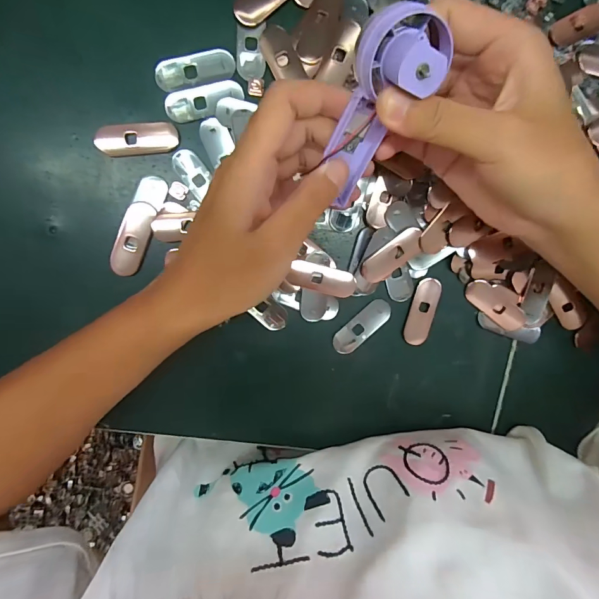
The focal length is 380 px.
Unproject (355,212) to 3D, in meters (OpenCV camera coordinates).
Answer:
(0.039, -0.061, 0.266)

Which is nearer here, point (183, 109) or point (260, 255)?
point (260, 255)

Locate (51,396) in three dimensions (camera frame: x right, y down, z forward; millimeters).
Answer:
(-134, 52, 212)

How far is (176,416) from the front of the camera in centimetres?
30.2

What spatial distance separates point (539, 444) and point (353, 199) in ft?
0.723

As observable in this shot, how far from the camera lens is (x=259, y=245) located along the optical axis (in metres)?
0.179

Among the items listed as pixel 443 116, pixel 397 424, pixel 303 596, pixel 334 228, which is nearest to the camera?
pixel 443 116

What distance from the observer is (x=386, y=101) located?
16.4cm

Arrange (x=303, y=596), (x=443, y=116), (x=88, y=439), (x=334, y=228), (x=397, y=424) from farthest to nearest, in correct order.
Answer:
1. (x=88, y=439)
2. (x=397, y=424)
3. (x=334, y=228)
4. (x=303, y=596)
5. (x=443, y=116)

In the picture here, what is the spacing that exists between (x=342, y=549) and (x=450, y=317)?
0.558 ft

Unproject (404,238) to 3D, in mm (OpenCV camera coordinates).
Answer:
(74, -43, 266)

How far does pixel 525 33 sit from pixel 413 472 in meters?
0.237

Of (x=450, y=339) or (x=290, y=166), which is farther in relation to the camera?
(x=450, y=339)

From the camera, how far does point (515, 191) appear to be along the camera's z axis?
174 millimetres

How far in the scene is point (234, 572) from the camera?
208 mm

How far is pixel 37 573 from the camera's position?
220mm

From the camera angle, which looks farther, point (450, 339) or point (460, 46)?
point (450, 339)

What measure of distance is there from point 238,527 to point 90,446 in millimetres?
907

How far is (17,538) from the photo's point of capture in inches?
9.11

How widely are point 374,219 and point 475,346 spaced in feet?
0.425

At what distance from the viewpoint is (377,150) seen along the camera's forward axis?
197 millimetres

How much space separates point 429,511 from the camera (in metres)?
0.216

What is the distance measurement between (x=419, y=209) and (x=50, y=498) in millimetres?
1118
